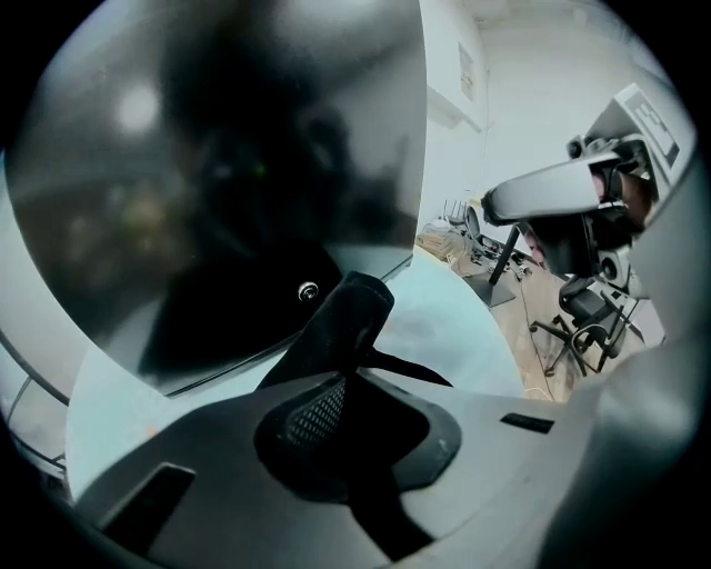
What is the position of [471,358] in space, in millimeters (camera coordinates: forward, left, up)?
(161, -135, -85)

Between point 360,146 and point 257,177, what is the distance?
0.289 feet

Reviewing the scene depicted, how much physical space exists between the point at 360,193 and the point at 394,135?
0.074m

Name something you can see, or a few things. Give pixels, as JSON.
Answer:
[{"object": "black fabric", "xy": [349, 318]}]

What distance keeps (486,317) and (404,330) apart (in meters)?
0.128

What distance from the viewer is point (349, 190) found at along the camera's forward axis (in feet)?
0.441

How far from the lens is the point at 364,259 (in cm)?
19.5

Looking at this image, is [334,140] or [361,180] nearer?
[334,140]

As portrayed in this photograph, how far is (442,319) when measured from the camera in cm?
20.4

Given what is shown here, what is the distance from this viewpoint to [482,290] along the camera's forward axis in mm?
1162

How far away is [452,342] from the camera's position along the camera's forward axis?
0.178 meters

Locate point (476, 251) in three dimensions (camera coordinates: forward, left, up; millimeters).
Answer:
(1597, -1340, 372)

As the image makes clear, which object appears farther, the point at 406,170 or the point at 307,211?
the point at 406,170

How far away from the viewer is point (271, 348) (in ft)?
0.547

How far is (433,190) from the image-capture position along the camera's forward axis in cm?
136.0

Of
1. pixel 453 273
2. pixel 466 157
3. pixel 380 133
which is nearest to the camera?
pixel 380 133

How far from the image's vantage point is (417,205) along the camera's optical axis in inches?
8.40

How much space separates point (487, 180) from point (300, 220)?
2.530m
